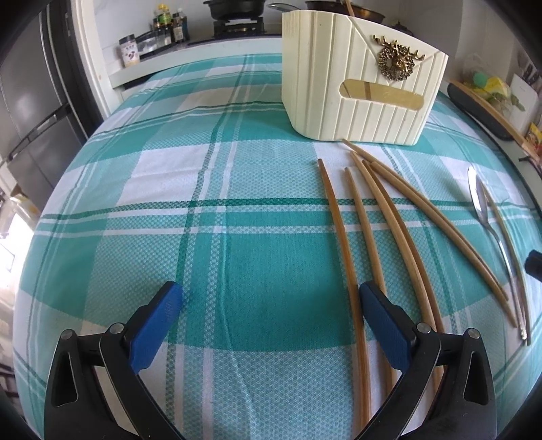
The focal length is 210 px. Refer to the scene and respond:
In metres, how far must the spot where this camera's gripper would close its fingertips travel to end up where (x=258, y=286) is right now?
0.018

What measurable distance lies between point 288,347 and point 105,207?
0.187 metres

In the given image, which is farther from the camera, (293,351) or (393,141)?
(393,141)

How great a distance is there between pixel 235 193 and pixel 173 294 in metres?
0.084

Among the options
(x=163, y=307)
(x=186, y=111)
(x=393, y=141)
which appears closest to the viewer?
(x=163, y=307)

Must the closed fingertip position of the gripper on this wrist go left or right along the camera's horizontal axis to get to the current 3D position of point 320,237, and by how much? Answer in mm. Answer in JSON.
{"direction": "right", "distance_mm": 33}

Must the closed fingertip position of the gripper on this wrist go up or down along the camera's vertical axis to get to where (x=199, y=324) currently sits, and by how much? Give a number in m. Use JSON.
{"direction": "down", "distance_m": 0.020}

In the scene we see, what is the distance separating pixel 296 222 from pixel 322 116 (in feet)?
0.341

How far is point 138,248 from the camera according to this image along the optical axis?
126 mm

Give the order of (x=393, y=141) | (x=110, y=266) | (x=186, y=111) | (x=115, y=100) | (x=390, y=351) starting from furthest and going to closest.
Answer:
(x=115, y=100)
(x=186, y=111)
(x=393, y=141)
(x=110, y=266)
(x=390, y=351)

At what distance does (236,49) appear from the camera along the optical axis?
407mm

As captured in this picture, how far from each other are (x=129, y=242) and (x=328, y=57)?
205mm

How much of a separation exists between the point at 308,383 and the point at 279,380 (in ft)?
0.050

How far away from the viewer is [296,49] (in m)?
0.131

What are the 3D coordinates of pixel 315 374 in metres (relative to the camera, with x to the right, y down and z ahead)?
(0.024, 0.077, 0.085)

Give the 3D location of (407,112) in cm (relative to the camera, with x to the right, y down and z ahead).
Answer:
(13.9, -11.3, 15.4)

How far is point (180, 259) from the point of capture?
0.122 m

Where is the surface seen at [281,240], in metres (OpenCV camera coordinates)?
(0.008, 0.010, 0.130)

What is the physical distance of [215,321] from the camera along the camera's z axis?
0.102m

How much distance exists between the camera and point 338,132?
179 mm

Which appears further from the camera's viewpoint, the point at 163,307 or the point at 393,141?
the point at 393,141

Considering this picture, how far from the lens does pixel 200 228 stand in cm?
13.5

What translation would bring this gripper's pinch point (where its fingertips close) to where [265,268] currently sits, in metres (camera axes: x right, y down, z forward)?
(-0.002, -0.009, -0.011)

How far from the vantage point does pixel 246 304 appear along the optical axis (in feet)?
0.353

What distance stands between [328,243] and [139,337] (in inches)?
4.55

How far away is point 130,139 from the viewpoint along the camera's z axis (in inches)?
8.28

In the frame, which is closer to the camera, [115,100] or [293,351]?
[293,351]
